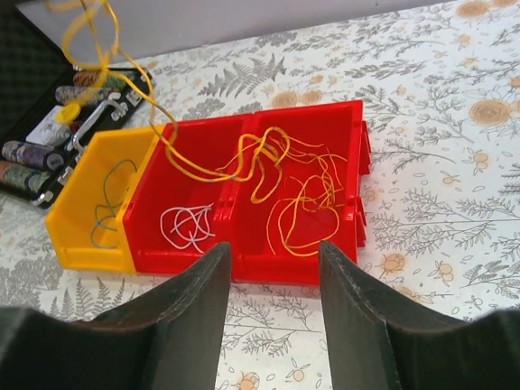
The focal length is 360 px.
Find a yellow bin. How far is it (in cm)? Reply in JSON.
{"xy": [83, 221], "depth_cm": 45.0}
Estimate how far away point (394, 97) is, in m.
0.448
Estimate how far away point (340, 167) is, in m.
0.408
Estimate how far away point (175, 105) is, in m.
0.603
